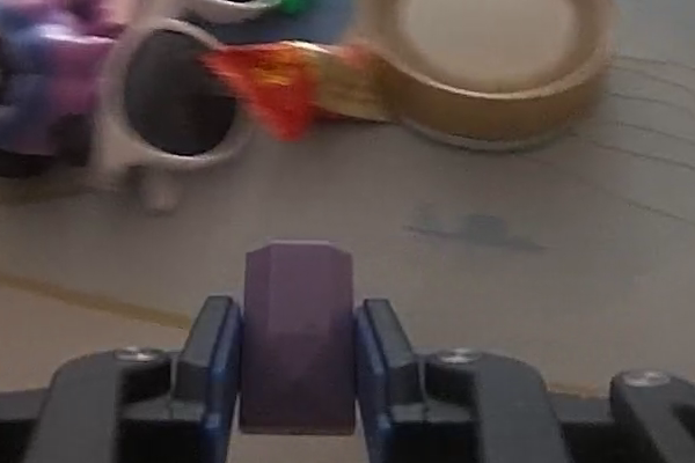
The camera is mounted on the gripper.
- width of the red candy wrapper at (290, 86): 26 mm
- distant one of the purple block at (295, 300), the tape roll at (489, 29): The tape roll
- the red candy wrapper at (290, 86) distance to camera: 239 mm
